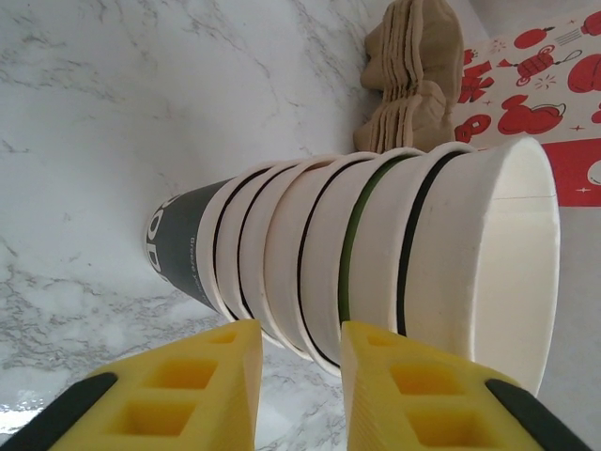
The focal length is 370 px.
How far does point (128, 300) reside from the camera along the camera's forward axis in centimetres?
23.6

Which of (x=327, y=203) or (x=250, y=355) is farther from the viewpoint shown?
(x=327, y=203)

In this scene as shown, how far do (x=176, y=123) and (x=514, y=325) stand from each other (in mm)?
232

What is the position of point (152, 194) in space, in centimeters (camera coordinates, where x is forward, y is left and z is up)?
(24.6, 9.8, 2.0)

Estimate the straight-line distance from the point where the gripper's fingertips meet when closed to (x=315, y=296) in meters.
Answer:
0.026

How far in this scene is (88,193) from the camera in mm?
219

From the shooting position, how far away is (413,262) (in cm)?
9.4

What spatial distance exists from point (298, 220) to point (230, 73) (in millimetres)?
201

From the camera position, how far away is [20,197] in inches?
7.73

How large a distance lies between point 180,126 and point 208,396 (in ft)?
0.764

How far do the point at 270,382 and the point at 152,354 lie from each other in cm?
27.5

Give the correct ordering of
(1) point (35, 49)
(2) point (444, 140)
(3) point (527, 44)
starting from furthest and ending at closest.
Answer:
1. (3) point (527, 44)
2. (2) point (444, 140)
3. (1) point (35, 49)

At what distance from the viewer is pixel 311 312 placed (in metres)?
0.122

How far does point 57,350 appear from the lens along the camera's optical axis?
210 millimetres

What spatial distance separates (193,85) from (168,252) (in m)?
0.129

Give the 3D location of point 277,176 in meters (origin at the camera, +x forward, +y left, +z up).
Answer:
(0.152, 0.009, 0.020)

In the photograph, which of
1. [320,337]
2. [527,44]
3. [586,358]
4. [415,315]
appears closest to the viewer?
[415,315]

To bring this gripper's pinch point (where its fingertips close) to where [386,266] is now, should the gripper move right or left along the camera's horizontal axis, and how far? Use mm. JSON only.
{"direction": "right", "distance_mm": 22}

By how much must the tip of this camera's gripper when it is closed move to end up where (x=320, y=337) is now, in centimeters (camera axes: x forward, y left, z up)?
(2.7, -0.6, -0.8)

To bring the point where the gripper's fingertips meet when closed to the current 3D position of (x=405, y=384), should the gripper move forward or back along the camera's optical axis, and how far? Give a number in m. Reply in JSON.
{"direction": "back", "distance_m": 0.024}

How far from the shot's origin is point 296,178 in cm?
14.4

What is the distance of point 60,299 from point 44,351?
0.030 metres

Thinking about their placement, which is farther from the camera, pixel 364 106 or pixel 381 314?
pixel 364 106

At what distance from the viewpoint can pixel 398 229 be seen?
0.318ft

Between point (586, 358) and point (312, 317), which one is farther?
point (586, 358)

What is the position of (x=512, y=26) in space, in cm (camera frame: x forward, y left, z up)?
(64.3, -37.7, 34.9)

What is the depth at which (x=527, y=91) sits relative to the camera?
412 millimetres
